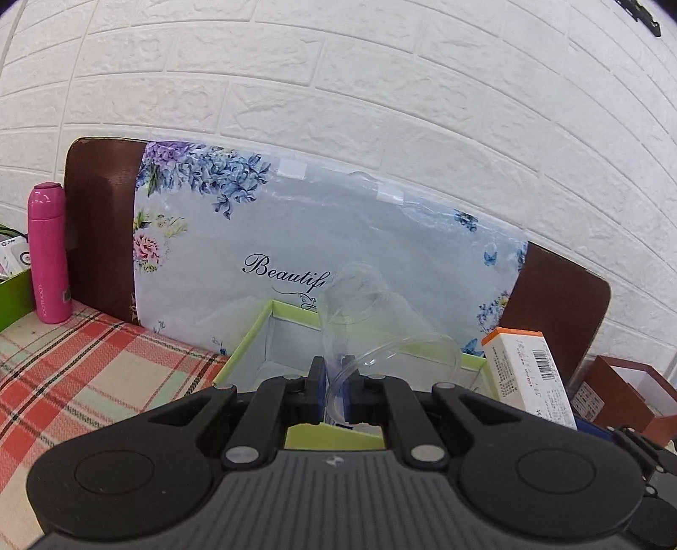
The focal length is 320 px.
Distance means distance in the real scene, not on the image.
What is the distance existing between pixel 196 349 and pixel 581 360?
597 mm

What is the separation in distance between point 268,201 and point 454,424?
29.9 cm

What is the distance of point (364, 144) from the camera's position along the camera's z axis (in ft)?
1.060

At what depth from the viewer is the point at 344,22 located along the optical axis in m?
0.266

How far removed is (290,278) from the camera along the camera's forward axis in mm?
357

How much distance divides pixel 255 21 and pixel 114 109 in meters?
0.224

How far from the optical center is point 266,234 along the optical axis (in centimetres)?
33.8

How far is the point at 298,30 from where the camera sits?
271 mm

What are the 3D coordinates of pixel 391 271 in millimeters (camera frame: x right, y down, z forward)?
(65, -16, 350)

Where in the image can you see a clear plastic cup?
(372, 312)

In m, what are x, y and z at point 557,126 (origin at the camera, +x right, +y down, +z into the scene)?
(0.292, -0.208, 0.294)

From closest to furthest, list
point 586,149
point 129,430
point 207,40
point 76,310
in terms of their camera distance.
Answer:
point 129,430, point 207,40, point 586,149, point 76,310

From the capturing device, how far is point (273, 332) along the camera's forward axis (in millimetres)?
373

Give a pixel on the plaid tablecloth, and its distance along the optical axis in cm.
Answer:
(85, 364), 28.2 cm

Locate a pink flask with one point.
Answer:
[49, 254]

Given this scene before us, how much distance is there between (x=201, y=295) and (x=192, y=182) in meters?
0.139

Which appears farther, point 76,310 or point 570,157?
point 76,310

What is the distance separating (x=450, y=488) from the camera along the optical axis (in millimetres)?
48

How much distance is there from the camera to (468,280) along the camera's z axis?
0.351 metres

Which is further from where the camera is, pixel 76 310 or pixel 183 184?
pixel 76 310
